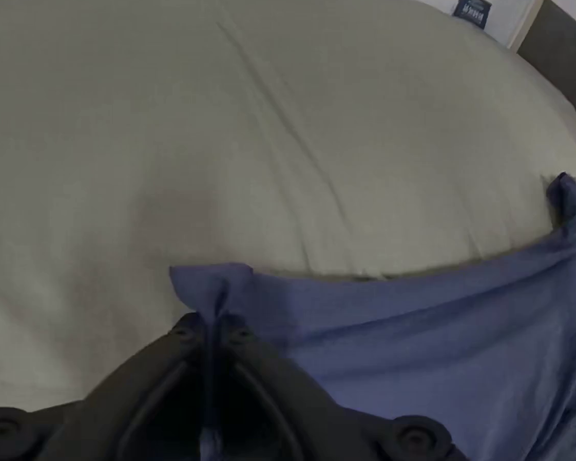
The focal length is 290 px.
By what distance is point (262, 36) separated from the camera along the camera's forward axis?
0.278 metres

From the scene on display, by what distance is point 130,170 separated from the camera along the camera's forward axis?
161 millimetres

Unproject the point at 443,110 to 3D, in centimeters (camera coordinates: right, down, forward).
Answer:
(19.7, -13.5, 30.9)

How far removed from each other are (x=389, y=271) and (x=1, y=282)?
0.236 metres

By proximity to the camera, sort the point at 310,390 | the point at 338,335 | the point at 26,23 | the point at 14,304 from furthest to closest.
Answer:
the point at 26,23
the point at 338,335
the point at 14,304
the point at 310,390

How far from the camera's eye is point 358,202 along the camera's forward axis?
20.0cm

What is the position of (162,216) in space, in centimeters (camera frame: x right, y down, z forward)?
(-7.1, -0.7, 15.5)

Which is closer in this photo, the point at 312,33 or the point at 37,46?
the point at 37,46

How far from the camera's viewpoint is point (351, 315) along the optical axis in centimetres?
18.1

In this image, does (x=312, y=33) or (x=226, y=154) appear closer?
(x=226, y=154)

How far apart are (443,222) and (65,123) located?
30.5 centimetres

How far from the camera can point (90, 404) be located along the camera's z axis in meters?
0.052

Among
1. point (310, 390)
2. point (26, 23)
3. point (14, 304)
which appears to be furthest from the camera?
point (26, 23)

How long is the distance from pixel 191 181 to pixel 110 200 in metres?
0.052

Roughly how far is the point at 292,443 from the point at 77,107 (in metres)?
0.245

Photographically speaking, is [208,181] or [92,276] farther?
[208,181]

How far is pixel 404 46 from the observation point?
38.5cm

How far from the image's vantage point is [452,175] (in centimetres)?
25.1

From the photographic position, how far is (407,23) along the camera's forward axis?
47.4 cm

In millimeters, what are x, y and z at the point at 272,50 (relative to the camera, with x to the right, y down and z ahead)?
(-7, -188, 268)

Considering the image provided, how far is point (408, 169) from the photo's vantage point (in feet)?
0.768

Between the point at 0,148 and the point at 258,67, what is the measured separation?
237 mm
